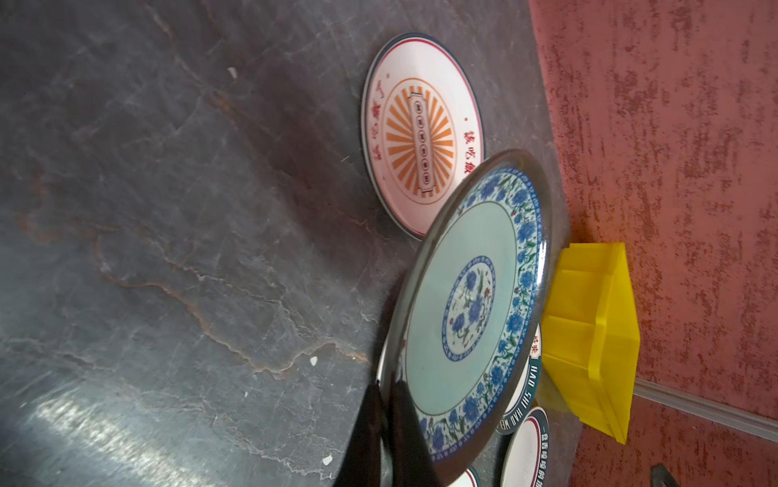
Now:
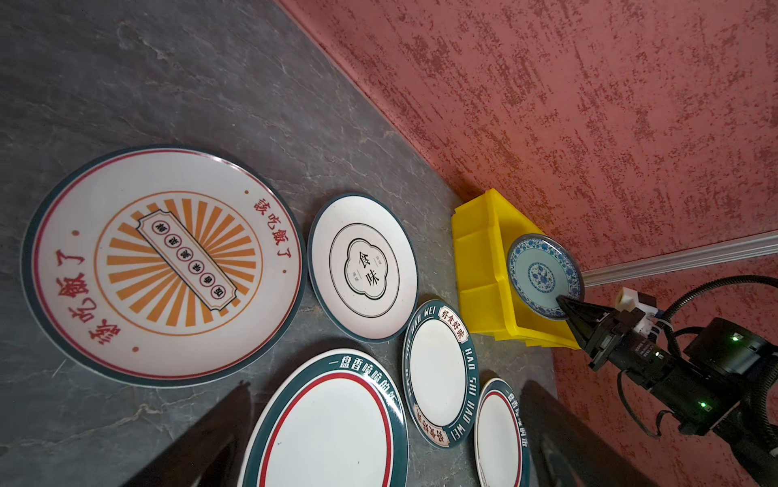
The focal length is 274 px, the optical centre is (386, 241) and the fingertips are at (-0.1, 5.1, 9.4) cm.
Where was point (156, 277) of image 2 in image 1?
[405, 139]
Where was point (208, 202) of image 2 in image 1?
[444, 110]
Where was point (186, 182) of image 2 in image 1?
[441, 85]
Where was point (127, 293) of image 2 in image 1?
[390, 137]
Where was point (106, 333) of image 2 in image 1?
[376, 154]
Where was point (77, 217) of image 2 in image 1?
[393, 66]
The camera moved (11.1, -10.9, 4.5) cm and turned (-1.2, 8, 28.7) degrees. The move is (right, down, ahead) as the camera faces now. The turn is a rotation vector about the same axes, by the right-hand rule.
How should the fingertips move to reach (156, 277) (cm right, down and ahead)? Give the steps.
Match in image 1: (405, 139)
Lens distortion: small
Without the rotation = (405, 139) rotated by (1.2, -8, -28.7) degrees = (314, 144)
Shift in x = 314 - 156 = 158 px
Pixels from centre = 314 - 386 = -72 px
Depth = (focal length · move right - pixels from centre · move ahead) / shift = (274 · 11.1 - (-72) · 4.5) / 158 = (3041.4 - (-324)) / 158 = 3365.4 / 158 = 21.3 cm
Right of the camera ≈ -17.9 cm
Down from the camera ≈ 2.6 cm
From the fingertips = (right, down, depth) - fingertips = (-17.9, 2.6, 21.3) - (-0.1, 5.1, 9.4) = (-17.8, -2.5, 11.9) cm
Would closing now pinch that exact spot? no
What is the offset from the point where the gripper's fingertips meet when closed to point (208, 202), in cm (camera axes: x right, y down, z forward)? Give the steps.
Match in image 1: (444, 110)
Lens distortion: small
Without the rotation = (444, 110) rotated by (1.2, -8, -28.7) degrees = (335, 101)
Shift in x = 335 - 208 = 127 px
Pixels from centre = 335 - 386 = -51 px
Depth = (focal length · move right - pixels from centre · move ahead) / shift = (274 · 11.1 - (-51) · 4.5) / 127 = (3041.4 - (-229.5)) / 127 = 3270.9 / 127 = 25.8 cm
Right of the camera ≈ -16.7 cm
Down from the camera ≈ -3.5 cm
From the fingertips = (right, down, depth) - fingertips = (-16.7, -3.5, 25.8) - (-0.1, 5.1, 9.4) = (-16.6, -8.6, 16.4) cm
Would closing now pinch that exact spot? no
